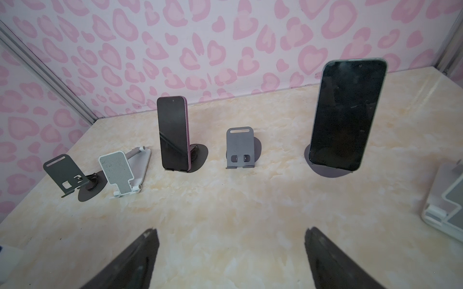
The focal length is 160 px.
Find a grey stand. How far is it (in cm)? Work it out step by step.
Location: (243, 143)
Endpoints: (242, 127), (244, 167)
Span in the image = sqrt((244 - 242)**2 + (167 - 127)**2) = 40 px
Actual span ~ 8.0 cm
Distance = focal length * actual span / span in the image = 160 * 8.0 / 40 = 32.0 cm
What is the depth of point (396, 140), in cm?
29.6
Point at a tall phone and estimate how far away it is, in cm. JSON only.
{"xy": [352, 79], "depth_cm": 21.6}
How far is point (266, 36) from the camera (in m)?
0.425
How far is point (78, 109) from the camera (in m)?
0.683
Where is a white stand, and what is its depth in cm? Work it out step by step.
Location: (124, 167)
Endpoints: (124, 152), (133, 193)
Span in the image = sqrt((133 - 124)**2 + (193 - 152)**2) = 42 px
Actual span ~ 9.2 cm
Distance = focal length * actual span / span in the image = 160 * 9.2 / 42 = 35.0 cm
